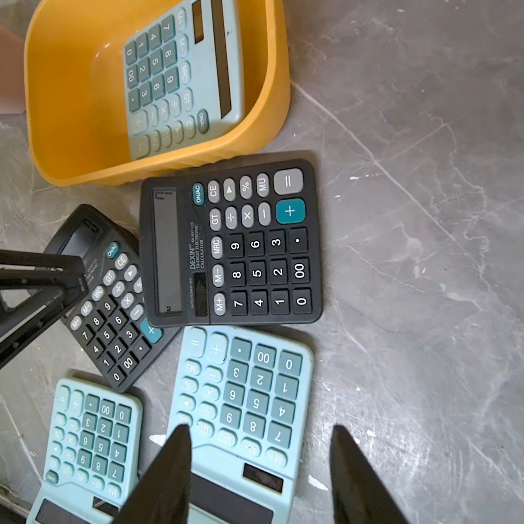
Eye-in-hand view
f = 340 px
Input: From the tips of the fingers, how far forward along the approach axis is the tilted black calculator at column 113, row 307? Roughly is fine.
Output: 8 inches.
Input: From the tips of the fingers, how far forward along the approach axis is the storage box at column 66, row 79? Roughly is fine.
Output: 12 inches.
Input: From the tips of the fingers, how far forward along the approach axis is the light-blue calculator at column 179, row 63? Roughly is fine.
Output: 11 inches.
Input: The tilted black calculator at column 113, row 307, left or right of the fingertips, and how much? Roughly is fine.
Output: 6 inches left to line up with the tilted black calculator at column 113, row 307.
Input: Move the jaws to point at the light-blue calculator at column 179, row 63: how far each way? Roughly is fine.
Output: 3 inches left and 4 inches up to line up with the light-blue calculator at column 179, row 63.
Input: In the wrist camera's image, what's the vertical gap between the storage box at column 66, row 79 and the gripper's pointing direction? Roughly is fine.
Output: 3 inches up in the wrist view.
